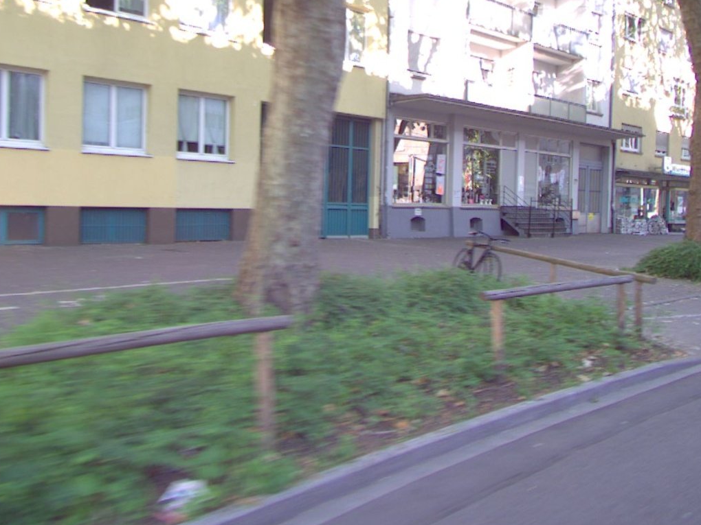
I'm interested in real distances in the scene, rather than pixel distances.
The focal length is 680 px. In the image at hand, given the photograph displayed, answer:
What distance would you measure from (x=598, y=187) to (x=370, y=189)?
1520 cm

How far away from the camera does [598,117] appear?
32777mm

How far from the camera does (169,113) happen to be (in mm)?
17229

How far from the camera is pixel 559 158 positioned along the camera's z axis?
3208cm

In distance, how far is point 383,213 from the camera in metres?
23.2

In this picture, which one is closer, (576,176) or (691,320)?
(691,320)

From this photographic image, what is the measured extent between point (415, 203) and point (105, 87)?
459 inches

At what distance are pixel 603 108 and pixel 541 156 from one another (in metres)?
3.84

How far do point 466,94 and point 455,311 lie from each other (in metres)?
19.0

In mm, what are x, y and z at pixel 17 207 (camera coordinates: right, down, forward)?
(-7630, -1194, 15089)

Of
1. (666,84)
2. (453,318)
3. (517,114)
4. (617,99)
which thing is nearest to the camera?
(453,318)

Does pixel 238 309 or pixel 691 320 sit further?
pixel 691 320

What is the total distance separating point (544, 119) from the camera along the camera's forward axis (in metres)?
27.6

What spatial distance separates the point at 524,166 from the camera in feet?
93.5

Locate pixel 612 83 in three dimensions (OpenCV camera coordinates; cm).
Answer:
(1263, -841, 3356)

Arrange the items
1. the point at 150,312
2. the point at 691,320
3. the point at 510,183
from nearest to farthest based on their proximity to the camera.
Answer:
the point at 150,312
the point at 691,320
the point at 510,183

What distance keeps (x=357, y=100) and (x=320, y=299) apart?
15.7 m

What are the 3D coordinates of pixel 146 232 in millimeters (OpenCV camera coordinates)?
(-5266, -749, 17285)

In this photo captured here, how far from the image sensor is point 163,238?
57.1 ft

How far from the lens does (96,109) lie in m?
16.3

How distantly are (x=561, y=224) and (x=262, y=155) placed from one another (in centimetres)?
2334

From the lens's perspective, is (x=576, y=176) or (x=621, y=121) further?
(x=621, y=121)

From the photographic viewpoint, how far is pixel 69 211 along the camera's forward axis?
616 inches
